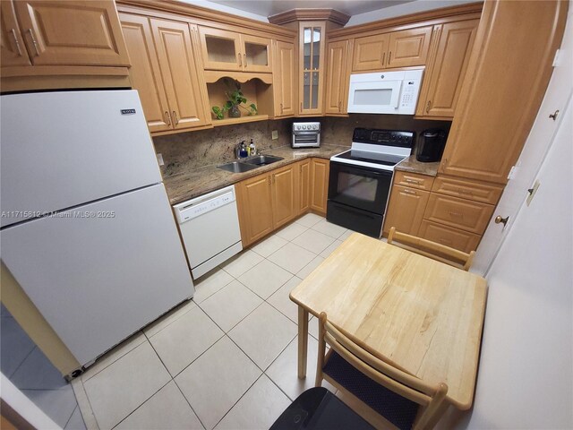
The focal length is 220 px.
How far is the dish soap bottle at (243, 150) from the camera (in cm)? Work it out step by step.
Opposite edges: (243, 140), (243, 158)
Real span ≈ 21.2 cm
Span in pixels = 158 - 140 = 18 px
Depth = focal length × real span / span in pixels = 220 × 21.2 / 18 = 259.1 cm
